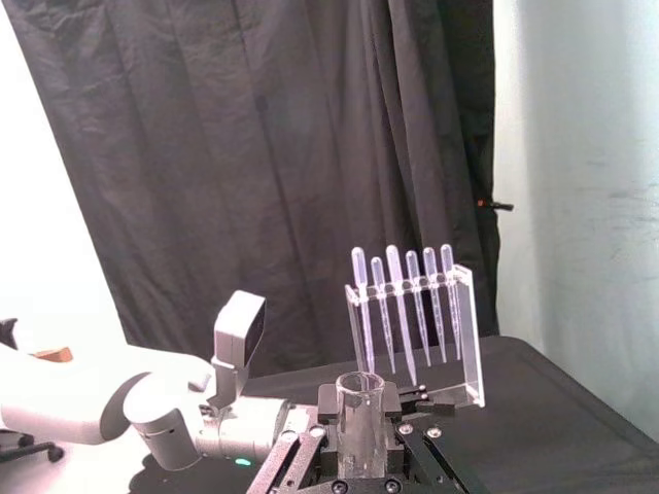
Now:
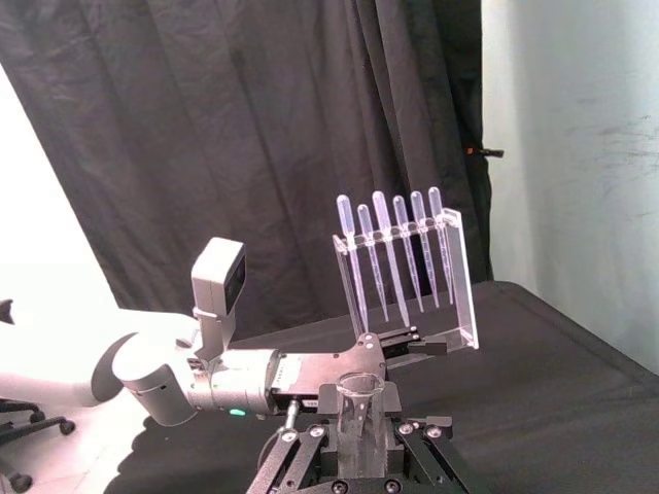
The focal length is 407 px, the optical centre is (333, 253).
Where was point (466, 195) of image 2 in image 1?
[476, 247]
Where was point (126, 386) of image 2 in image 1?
[134, 427]
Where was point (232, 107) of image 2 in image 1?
[251, 148]
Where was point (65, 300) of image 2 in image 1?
[69, 322]
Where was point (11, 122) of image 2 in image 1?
[39, 148]
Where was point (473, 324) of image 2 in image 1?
[479, 382]
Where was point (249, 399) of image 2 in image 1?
[256, 450]
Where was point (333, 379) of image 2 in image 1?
hidden
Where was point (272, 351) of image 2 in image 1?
[282, 401]
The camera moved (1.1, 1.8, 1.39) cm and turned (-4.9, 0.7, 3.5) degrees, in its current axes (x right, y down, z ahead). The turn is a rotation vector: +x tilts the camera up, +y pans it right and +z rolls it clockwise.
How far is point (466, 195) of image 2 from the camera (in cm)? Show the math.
Same point in image 1: (476, 247)
Lens distortion: small
Corrected for the turn = (476, 247) rotated by (4.9, -0.7, -3.5) degrees = (470, 204)
Parallax in y = 204 - 195 = 9 px, too small to triangulate
Estimated depth: about 84.9 cm
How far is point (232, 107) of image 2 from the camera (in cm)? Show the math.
Same point in image 1: (251, 148)
Lens distortion: small
Corrected for the turn = (251, 148) rotated by (4.9, -0.7, -3.5) degrees = (236, 115)
Parallax in y = 115 - 107 = 8 px, too small to triangulate
Estimated depth: about 112.4 cm
